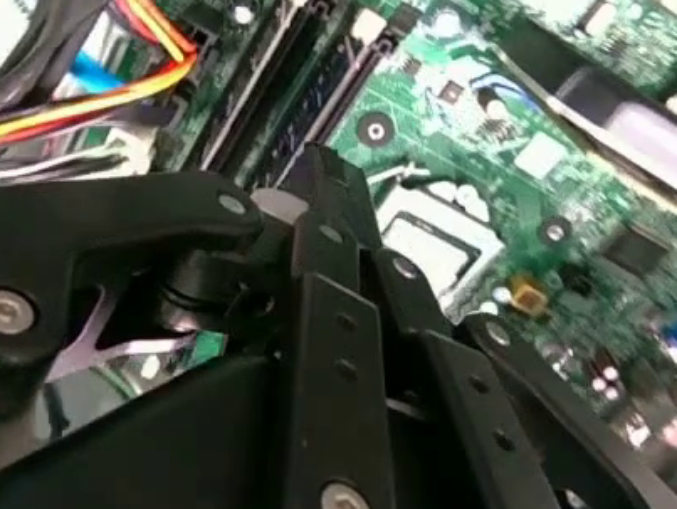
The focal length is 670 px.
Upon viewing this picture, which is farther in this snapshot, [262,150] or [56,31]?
[262,150]

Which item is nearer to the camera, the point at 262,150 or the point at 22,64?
the point at 22,64

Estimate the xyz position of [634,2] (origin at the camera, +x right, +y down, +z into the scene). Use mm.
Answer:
(86, -73, 198)

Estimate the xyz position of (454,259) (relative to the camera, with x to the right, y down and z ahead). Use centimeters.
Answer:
(4.0, 0.2, 23.8)

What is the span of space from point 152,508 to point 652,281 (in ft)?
0.76

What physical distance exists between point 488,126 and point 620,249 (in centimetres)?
7.0

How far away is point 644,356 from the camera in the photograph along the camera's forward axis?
0.27 meters

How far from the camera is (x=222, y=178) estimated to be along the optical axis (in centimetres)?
12.3

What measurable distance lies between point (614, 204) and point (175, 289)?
0.574ft

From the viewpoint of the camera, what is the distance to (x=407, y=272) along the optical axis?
134 mm

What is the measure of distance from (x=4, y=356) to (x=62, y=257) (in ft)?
0.06

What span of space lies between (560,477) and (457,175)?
0.434 ft

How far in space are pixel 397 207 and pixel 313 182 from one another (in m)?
0.08

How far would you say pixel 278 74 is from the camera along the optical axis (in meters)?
0.19

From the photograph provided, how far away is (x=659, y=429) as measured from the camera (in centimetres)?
25.1

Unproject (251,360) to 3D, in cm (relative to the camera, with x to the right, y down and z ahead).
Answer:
(-1.2, 1.4, 8.9)

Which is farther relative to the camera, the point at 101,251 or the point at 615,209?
the point at 615,209

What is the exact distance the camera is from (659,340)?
0.27 m

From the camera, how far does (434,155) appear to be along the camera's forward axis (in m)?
0.22

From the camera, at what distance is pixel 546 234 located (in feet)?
0.79

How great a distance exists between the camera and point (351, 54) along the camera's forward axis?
18.8 centimetres

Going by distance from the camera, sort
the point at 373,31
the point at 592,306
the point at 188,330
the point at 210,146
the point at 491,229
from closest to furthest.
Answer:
the point at 188,330, the point at 373,31, the point at 210,146, the point at 491,229, the point at 592,306

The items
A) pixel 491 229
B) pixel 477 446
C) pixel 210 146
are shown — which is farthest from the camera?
pixel 491 229
